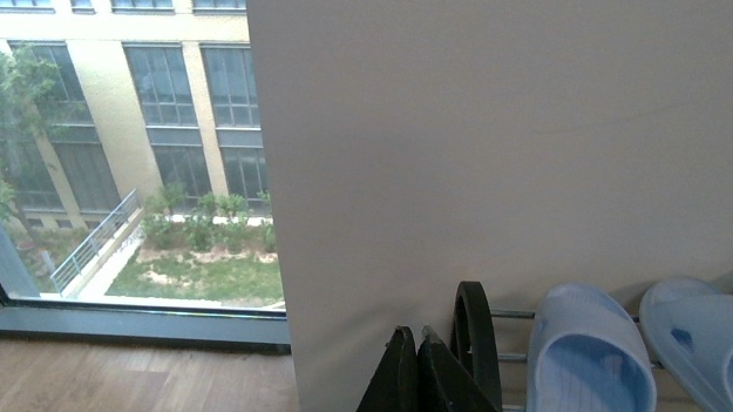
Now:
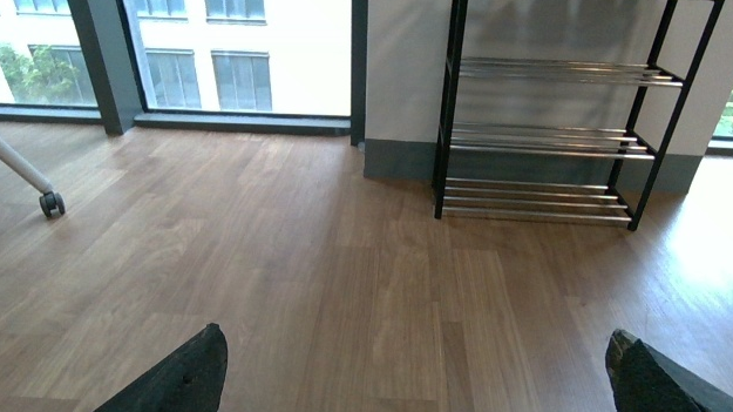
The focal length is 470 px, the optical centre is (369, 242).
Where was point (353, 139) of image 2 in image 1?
hidden
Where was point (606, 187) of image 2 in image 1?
hidden
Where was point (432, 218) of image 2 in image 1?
hidden
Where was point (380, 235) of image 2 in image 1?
hidden
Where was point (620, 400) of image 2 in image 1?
on the gripper
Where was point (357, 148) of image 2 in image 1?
hidden
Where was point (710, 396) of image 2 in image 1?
on the gripper
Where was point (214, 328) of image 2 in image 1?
on the gripper
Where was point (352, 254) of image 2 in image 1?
hidden
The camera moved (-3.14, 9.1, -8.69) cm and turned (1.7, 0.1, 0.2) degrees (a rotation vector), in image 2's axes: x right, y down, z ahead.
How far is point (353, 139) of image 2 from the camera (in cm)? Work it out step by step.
Match in image 1: hidden, so can't triangulate
Estimated depth ≈ 166.7 cm
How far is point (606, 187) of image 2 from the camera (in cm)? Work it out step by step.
Match in image 1: hidden, so can't triangulate
Estimated depth ≈ 131.4 cm
